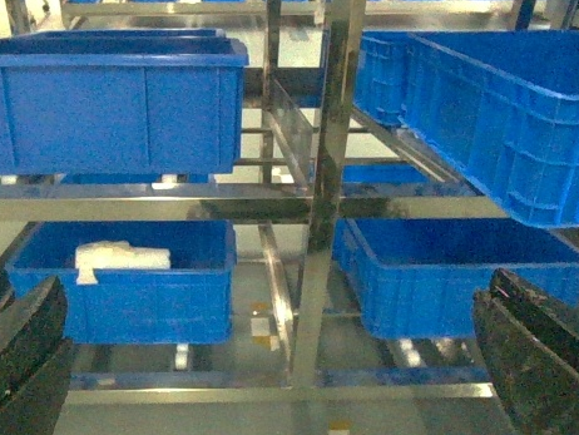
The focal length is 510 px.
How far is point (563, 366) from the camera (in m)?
0.079
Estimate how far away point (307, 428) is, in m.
1.106
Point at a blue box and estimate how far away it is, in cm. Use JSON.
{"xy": [179, 305], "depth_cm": 93.8}
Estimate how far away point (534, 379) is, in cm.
8.4
